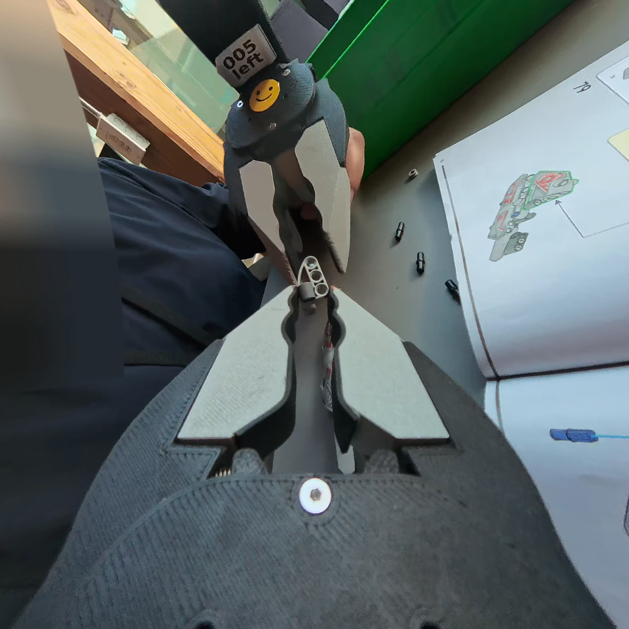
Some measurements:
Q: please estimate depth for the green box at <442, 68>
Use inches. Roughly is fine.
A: approx. 9 inches
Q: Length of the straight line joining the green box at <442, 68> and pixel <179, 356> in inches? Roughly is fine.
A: approx. 14 inches
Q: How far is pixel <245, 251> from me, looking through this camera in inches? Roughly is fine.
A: approx. 17 inches
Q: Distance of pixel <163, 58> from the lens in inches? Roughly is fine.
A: approx. 119 inches
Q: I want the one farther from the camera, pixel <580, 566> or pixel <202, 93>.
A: pixel <202, 93>
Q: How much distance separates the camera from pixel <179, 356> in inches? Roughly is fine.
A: approx. 11 inches
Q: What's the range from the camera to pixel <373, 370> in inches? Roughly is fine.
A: approx. 3 inches
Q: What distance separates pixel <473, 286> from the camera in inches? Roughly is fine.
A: approx. 5 inches
